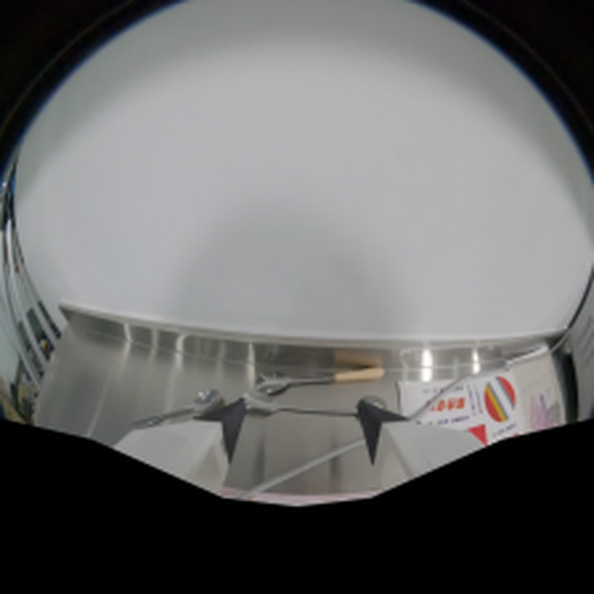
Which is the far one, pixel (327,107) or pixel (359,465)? Pixel (359,465).
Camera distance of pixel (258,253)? 18.6 cm.
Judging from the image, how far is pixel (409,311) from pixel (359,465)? 16.4 cm.
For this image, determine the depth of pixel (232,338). 24.3 cm.
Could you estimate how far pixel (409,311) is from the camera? 21.9 cm.
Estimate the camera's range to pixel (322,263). 19.0 cm.
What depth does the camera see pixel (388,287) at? 20.1 cm.
